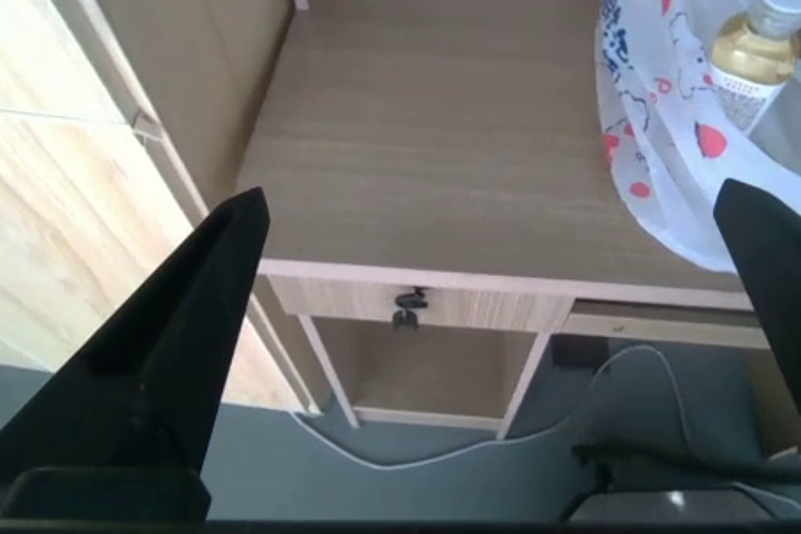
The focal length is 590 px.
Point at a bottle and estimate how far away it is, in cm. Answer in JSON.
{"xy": [757, 39], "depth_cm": 41.6}
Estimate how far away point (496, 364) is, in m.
1.03
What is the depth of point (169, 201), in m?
0.49
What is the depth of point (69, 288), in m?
0.68
